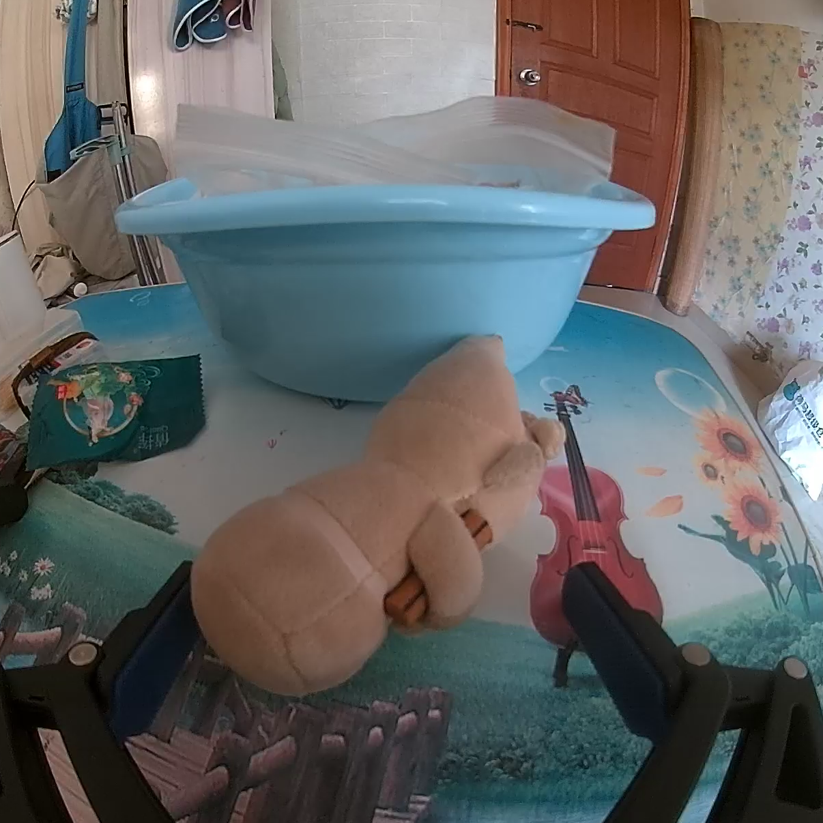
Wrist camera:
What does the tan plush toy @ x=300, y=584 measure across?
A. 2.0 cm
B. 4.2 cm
B
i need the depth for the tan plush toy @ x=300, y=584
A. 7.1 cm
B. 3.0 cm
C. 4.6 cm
A
